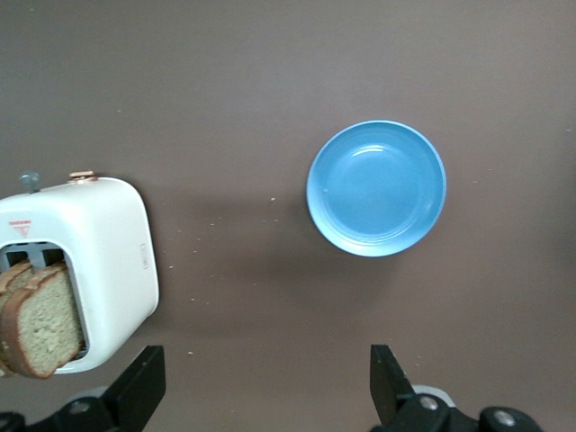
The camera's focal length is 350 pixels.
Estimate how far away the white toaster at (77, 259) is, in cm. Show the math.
Real size ≈ 22.3 cm
Edge pixels: (58, 185), (104, 361)
Size in pixels = √((104 - 58)² + (361 - 185)²) = 182 px
Depth = focal length × real size / size in pixels = 350 × 22.3 / 182 = 42.9 cm
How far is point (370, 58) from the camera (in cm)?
48.4
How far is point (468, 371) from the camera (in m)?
0.59
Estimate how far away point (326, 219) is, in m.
0.52
